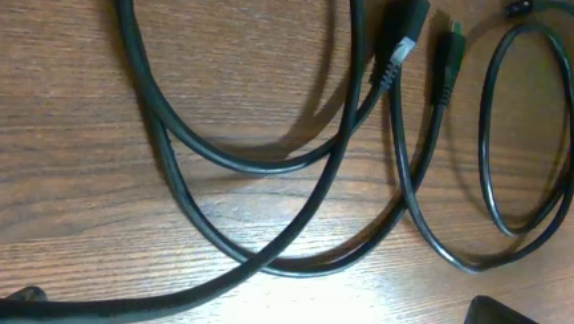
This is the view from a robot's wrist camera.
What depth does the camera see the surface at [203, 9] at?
Roughly 164 mm.
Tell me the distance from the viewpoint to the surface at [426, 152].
Roughly 241 mm.
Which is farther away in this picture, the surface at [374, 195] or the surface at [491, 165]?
The surface at [491, 165].
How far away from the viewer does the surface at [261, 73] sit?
Roughly 181 mm.
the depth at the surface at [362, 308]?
Roughly 236 mm.
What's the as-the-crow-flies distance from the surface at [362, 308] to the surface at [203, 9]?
Roughly 172 mm.
